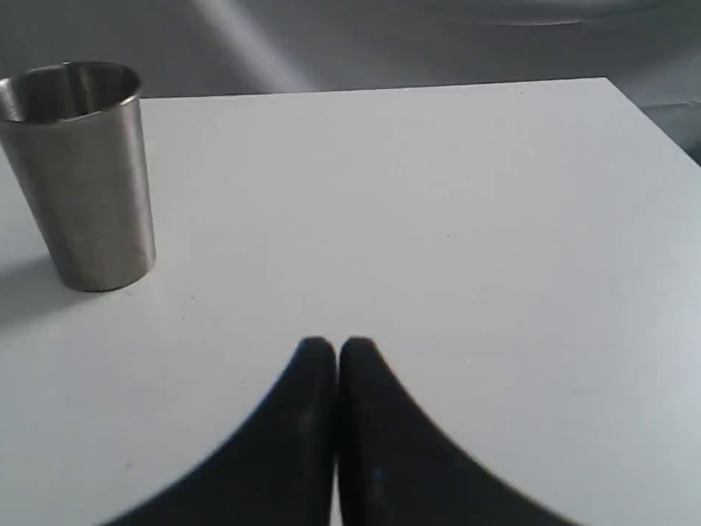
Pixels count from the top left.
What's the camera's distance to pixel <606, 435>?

13 in

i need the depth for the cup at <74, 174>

14 in

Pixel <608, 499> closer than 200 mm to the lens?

nope

